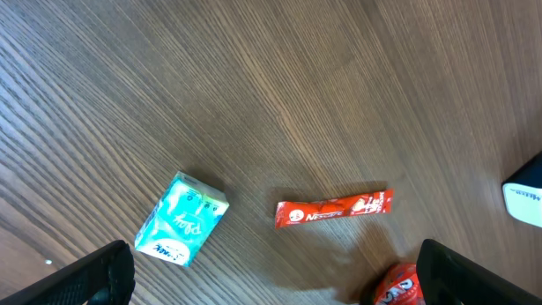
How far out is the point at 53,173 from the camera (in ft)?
0.74

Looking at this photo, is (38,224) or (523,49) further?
(523,49)

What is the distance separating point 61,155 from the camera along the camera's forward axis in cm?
22.5

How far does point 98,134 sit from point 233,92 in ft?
0.37

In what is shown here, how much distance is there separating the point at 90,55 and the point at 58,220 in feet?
0.45

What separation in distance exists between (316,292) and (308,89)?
0.26 m

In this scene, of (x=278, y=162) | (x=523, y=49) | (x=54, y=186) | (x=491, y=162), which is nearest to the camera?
(x=54, y=186)

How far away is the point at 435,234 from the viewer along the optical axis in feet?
1.35

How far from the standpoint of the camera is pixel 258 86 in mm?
261

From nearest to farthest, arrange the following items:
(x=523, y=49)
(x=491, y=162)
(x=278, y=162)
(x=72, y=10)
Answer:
1. (x=72, y=10)
2. (x=278, y=162)
3. (x=523, y=49)
4. (x=491, y=162)

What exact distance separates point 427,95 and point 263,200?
0.23m

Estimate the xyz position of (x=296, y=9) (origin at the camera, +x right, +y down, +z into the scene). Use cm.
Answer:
(2.2, -12.6, 25.1)

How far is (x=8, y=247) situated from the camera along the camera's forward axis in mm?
233

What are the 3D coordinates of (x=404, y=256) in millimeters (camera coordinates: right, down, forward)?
(192, 150, 405)

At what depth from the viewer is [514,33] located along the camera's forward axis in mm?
344

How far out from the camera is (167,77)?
233mm

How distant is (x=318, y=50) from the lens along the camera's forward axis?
26.8 centimetres

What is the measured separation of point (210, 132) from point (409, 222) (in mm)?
297

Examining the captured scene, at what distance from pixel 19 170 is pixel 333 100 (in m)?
0.27

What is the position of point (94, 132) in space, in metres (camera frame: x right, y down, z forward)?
(-0.140, -0.016, 0.228)

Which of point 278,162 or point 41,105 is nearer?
point 41,105

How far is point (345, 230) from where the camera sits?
0.35m

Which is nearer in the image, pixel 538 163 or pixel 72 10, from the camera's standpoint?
pixel 72 10
